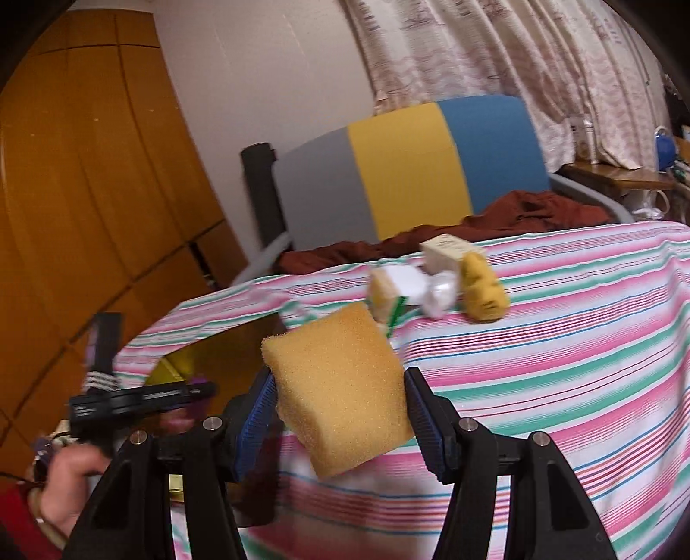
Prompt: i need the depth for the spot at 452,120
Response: It's 75.1 centimetres away.

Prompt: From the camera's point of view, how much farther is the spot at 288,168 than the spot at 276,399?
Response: Roughly 92.0 centimetres farther from the camera.

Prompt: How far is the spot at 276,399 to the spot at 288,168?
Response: roughly 112.3 centimetres

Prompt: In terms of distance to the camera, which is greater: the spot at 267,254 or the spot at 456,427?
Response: Probably the spot at 267,254.

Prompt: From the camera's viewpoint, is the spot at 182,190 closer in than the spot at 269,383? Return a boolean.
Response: false

